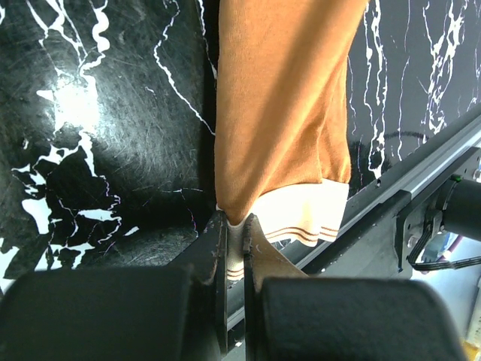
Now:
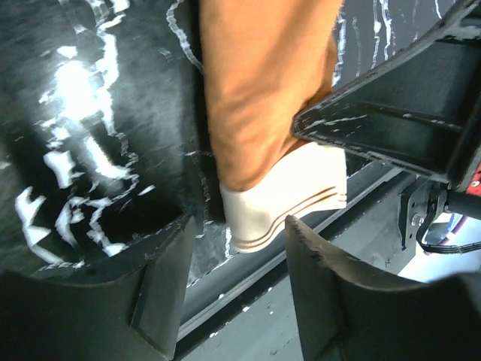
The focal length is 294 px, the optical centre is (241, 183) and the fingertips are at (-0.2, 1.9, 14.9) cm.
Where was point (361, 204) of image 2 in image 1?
[355, 228]
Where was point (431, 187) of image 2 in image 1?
[427, 208]
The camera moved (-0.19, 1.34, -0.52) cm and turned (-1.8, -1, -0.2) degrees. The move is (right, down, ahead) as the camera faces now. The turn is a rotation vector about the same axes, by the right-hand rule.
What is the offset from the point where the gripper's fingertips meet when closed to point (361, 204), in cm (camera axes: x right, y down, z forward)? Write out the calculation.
Same point in image 1: (355, 228)
Lens distortion: small
With the camera's turn undone = (355, 228) rotated by (1.8, 1, 0.2) degrees = (360, 219)
Shift in y = 219 - 204 = 15 px
Pixels from centre = 219 - 183 = 36 px
Depth = (focal length × move down - pixels from centre × move ahead) / shift = (294 × 1.34 - 36 × (-0.52)) / 15 = (393.96 - (-18.72)) / 15 = 412.68 / 15 = 27.5 cm
Right of the camera = (x - centre x) × depth / focal length = (361 - 241) × 27.5 / 294 = 11.2 cm
Down from the camera = (y - centre y) × depth / focal length = (204 - 183) × 27.5 / 294 = 2.0 cm
Offset = (right, down, depth) - fingertips = (11.2, 2.0, 27.5) - (-0.2, 1.9, 14.9) = (11.4, 0.1, 12.6) cm
Is that point where the fingertips would close? no
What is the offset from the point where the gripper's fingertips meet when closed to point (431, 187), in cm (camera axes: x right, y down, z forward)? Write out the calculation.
Same point in image 1: (427, 208)
Lens distortion: small
With the camera's turn undone = (427, 208) rotated by (1.8, 1, 0.2) degrees = (434, 200)
Shift in y = 200 - 187 = 13 px
Pixels from centre = 200 - 183 = 17 px
Depth = (focal length × move down - pixels from centre × move ahead) / shift = (294 × 1.34 - 17 × (-0.52)) / 13 = (393.96 - (-8.84)) / 13 = 402.8 / 13 = 31.0 cm
Right of the camera ≈ 20.3 cm
Down from the camera ≈ 0.5 cm
Offset = (right, down, depth) - fingertips = (20.3, 0.5, 31.0) - (-0.2, 1.9, 14.9) = (20.5, -1.4, 16.1) cm
Is that point where the fingertips would close? no
